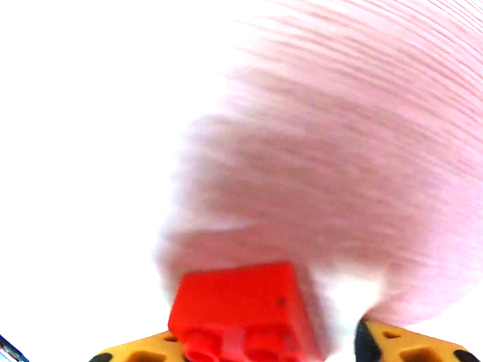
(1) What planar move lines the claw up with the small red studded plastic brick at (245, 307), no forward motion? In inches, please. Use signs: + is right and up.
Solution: [-0.4, 1.3]
